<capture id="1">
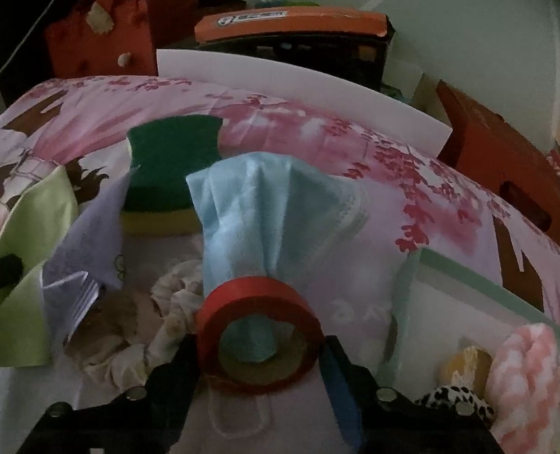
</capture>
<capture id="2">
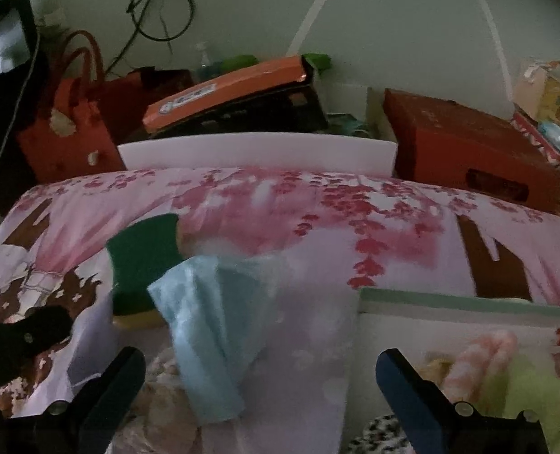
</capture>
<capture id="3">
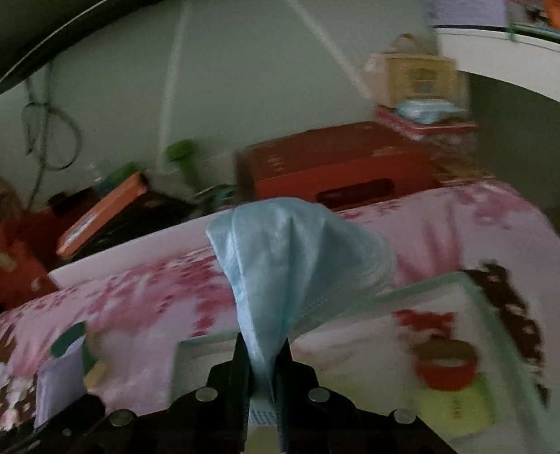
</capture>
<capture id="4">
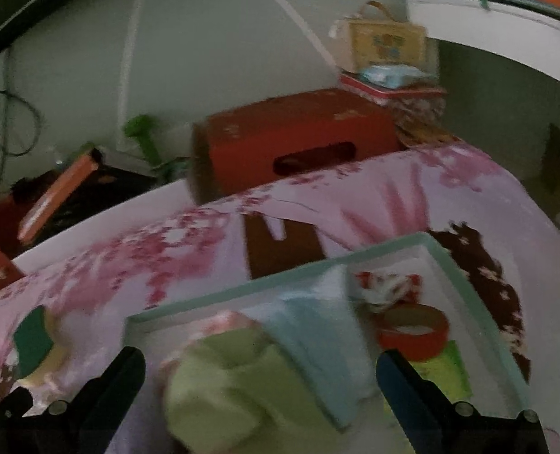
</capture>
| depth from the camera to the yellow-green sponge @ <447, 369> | 6 inches |
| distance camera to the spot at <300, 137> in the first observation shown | 10 inches |
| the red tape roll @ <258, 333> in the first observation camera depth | 4 inches |
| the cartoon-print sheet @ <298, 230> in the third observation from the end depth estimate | 10 inches |
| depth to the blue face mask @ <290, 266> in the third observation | 4 inches |
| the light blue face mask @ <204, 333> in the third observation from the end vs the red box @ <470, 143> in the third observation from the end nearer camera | the light blue face mask |
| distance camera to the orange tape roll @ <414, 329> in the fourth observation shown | 7 inches |
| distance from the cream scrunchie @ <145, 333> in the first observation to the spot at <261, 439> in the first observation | 3 inches |
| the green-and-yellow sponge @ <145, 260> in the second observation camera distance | 8 inches |
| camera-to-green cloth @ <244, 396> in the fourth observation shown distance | 5 inches |
